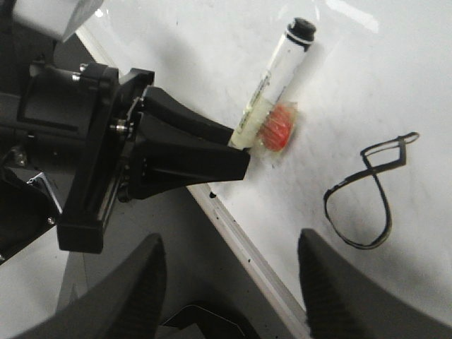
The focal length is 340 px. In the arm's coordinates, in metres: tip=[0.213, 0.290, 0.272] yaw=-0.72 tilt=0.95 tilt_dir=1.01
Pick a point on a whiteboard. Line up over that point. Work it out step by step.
Whiteboard: pixel (372, 82)
Going straight down, the gripper lands at: (279, 321)
Gap right in the picture ≈ 0.071 m
Gap up in the picture ≈ 0.095 m
Picture right, in the arm's axes = (cos(yaw), sin(yaw)) = (cos(-0.72), sin(-0.72)) = (0.752, -0.659)
Picture up, in the arm's axes = (-sin(yaw), cos(yaw)) = (0.659, 0.752)
Move = gap right × picture right + gap up × picture up = 0.071 × (0.752, -0.659) + 0.095 × (0.659, 0.752) = (0.116, 0.025) m
New position = tip + move = (0.213, 0.290) + (0.116, 0.025) = (0.329, 0.315) m
Length of the move = √(0.116² + 0.025²) = 0.119 m
Lined up already (within 0.02 m)? 0.119 ≥ 0.02, so no
